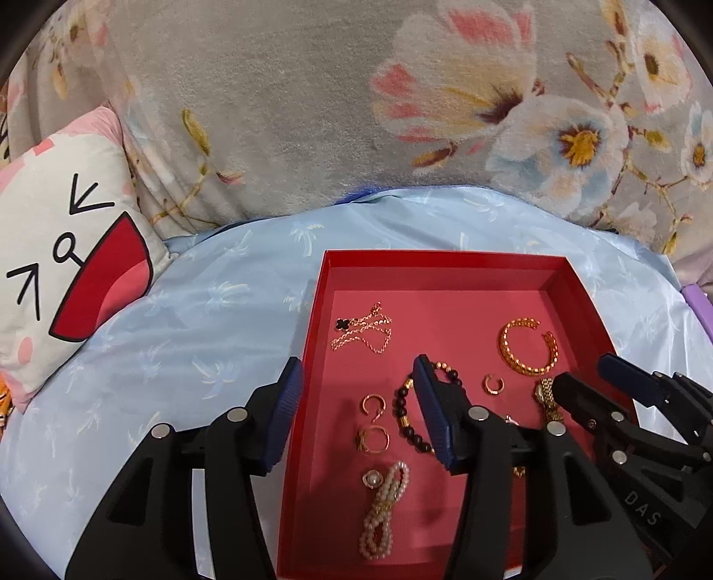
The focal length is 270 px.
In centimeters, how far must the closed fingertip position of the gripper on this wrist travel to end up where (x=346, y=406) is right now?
7.4

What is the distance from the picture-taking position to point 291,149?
11.23 inches

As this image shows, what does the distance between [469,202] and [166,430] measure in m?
0.339

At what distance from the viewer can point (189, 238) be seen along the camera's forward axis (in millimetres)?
351

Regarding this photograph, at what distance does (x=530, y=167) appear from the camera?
10.40 inches

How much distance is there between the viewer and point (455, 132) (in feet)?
0.823

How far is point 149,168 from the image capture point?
304 millimetres

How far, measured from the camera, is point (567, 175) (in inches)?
9.99

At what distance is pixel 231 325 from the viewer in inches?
9.55

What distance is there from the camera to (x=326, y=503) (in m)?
0.135

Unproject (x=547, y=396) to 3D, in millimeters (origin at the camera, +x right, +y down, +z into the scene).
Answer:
(152, 85, 167)

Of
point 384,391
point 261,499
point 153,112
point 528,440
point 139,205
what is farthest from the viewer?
point 139,205

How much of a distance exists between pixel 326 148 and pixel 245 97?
0.116m

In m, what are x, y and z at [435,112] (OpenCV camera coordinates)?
(0.082, -0.186, 0.235)

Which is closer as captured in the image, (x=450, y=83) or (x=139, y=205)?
(x=450, y=83)

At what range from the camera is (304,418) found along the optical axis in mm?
148

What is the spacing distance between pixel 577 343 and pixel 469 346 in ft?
0.373

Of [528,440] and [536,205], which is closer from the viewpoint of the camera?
[528,440]

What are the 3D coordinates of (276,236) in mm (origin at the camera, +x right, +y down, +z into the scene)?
(-98, -64, 320)

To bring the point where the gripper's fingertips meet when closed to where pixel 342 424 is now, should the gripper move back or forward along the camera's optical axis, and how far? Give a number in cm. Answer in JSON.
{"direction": "forward", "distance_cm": 4.5}

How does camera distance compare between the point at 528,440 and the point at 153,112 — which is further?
the point at 153,112

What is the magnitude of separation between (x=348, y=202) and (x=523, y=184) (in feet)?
0.766

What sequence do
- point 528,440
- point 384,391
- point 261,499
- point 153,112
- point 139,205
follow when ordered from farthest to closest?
point 139,205 > point 153,112 > point 384,391 > point 261,499 > point 528,440

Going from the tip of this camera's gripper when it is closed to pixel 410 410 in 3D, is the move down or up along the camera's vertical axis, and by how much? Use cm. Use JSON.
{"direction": "down", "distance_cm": 5.1}

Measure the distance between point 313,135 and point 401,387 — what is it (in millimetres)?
271

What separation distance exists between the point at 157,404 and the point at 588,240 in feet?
1.724

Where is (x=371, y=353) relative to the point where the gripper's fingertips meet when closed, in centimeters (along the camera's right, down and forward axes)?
(1.2, 1.6, 8.5)
